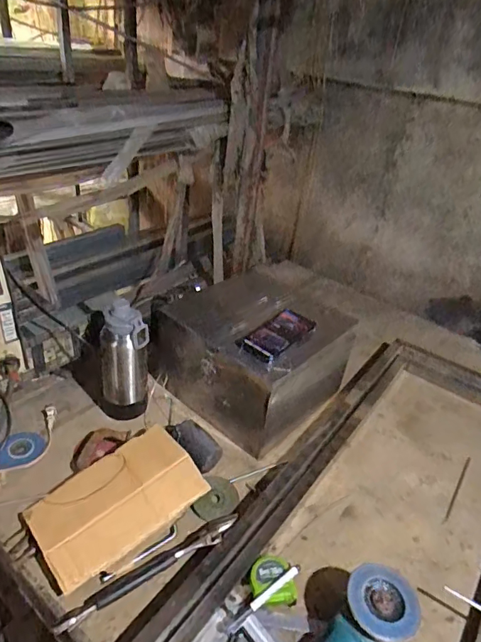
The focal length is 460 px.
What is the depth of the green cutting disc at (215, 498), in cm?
81.1
